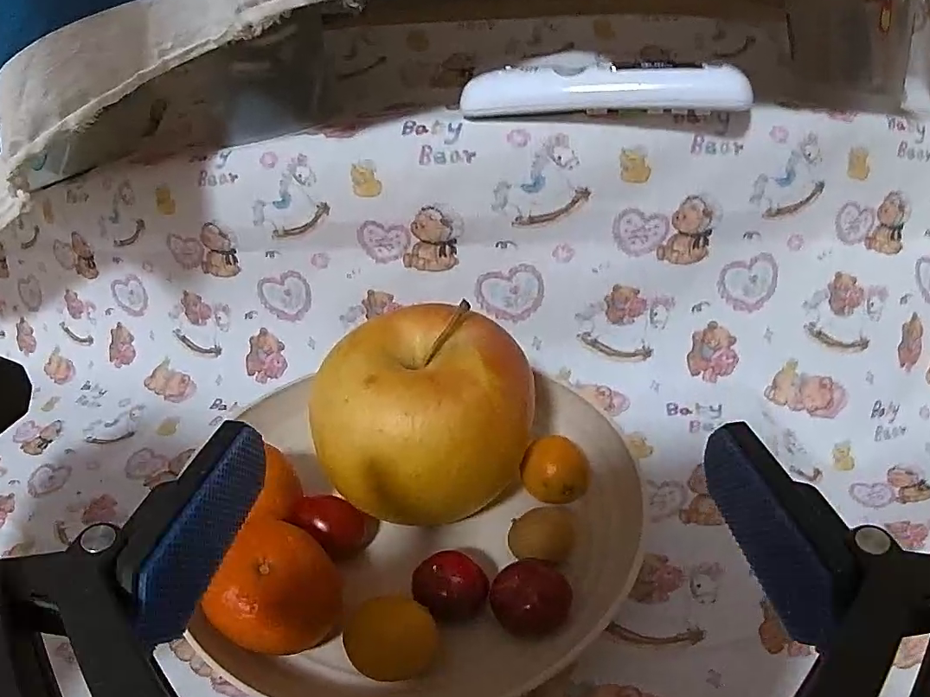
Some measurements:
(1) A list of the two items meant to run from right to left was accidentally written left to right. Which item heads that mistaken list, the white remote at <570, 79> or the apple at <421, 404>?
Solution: the apple
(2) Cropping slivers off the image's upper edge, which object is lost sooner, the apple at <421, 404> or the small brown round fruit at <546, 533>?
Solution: the apple
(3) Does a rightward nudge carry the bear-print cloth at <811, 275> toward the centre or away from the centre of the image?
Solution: away from the centre
